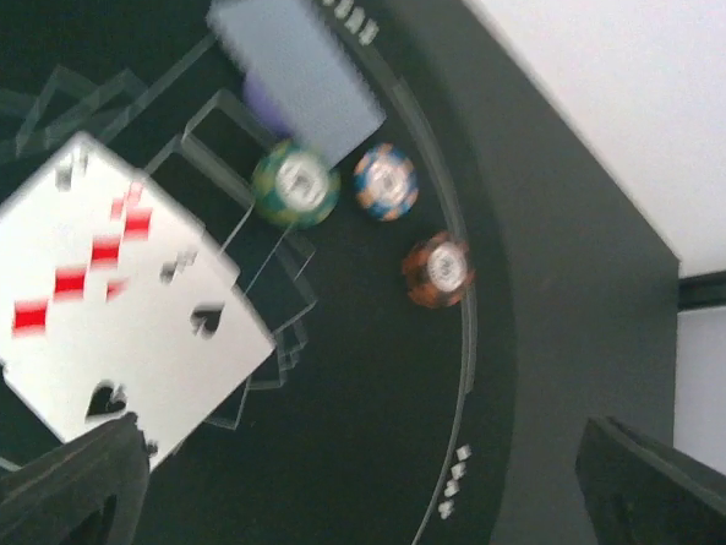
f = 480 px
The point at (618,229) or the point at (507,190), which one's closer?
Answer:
The point at (507,190)
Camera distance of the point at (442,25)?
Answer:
36.3 centimeters
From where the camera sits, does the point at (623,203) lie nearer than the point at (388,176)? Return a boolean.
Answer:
False
